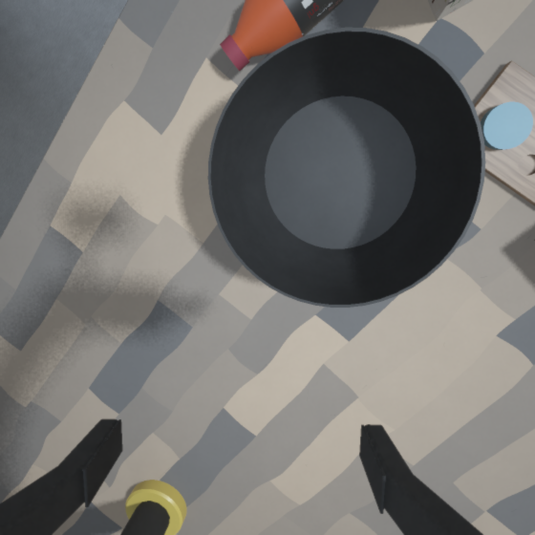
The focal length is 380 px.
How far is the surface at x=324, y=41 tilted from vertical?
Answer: about 1 degree
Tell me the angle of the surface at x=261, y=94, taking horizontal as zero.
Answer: about 85 degrees
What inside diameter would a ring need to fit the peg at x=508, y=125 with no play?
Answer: about 4.1 centimetres
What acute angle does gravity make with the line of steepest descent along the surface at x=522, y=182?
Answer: about 90 degrees
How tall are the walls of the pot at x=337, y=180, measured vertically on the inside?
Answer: about 12.8 centimetres
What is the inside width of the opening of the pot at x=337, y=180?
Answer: about 20.1 centimetres
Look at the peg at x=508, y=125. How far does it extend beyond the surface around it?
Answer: about 1.4 centimetres
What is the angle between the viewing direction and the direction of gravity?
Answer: about 18 degrees
